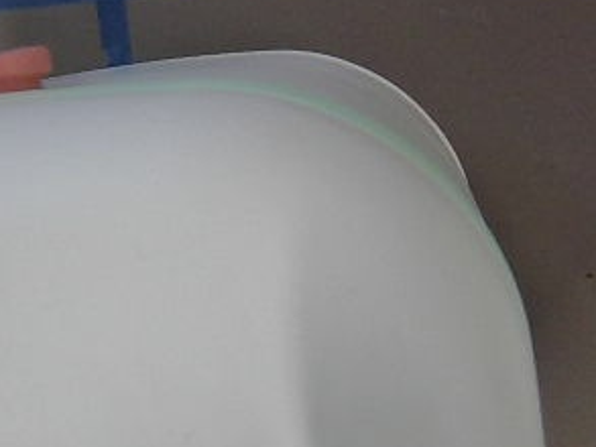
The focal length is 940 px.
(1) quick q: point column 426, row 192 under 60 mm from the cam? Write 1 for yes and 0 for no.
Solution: 0
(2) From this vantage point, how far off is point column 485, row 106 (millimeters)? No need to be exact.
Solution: Around 305 mm.
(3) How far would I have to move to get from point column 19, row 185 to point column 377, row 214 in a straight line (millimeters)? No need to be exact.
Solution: Around 55 mm.
